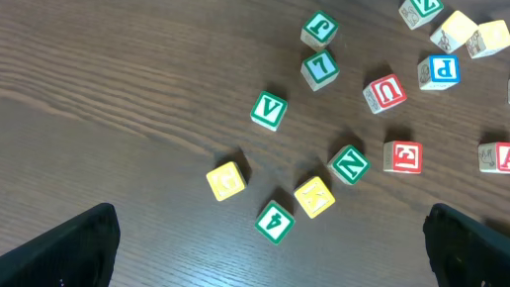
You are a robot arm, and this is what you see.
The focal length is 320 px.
In the real scene, the block at (x=421, y=6) and the yellow cube at (x=313, y=196) are separated by 0.24 m, point to point.
The camera is separated from the block at (x=421, y=6) by 0.35 m.
Measured across, the yellow cube at (x=313, y=196) comes to 0.03 m.
Measured from the camera, the yellow cube at (x=313, y=196) is 0.32 m away.
